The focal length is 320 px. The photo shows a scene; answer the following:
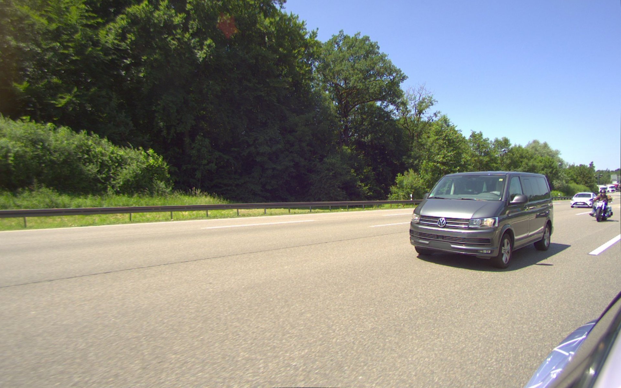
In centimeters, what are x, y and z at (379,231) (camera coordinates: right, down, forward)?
(264, 144, 1154)

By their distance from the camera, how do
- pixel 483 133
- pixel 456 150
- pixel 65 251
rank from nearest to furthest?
pixel 65 251
pixel 456 150
pixel 483 133

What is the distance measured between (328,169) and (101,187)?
2289 cm

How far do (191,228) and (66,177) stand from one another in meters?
11.5

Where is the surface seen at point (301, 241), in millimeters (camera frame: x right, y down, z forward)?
(-127, 1407, 9166)

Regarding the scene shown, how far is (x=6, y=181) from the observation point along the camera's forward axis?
55.6ft

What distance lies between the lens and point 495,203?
6.47m

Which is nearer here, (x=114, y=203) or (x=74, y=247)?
(x=74, y=247)

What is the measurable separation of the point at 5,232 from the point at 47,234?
211cm

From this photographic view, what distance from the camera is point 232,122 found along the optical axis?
31.6m

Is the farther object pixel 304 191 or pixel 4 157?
pixel 304 191

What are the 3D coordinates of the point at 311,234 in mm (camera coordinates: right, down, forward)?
(168, 1430, 10844)

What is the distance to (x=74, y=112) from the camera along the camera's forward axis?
24.8 meters

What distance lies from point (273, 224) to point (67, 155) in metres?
13.1

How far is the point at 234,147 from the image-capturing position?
35546 millimetres

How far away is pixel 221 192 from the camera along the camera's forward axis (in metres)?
32.9

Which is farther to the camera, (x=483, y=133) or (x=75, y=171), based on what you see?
(x=483, y=133)

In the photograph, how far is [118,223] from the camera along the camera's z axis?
15.0 m

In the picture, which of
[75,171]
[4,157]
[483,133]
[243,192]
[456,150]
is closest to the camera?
[4,157]

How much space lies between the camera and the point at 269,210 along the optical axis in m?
24.1

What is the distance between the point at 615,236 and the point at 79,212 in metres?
20.9

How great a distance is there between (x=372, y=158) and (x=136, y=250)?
46260 millimetres

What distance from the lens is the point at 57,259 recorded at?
6.86 m
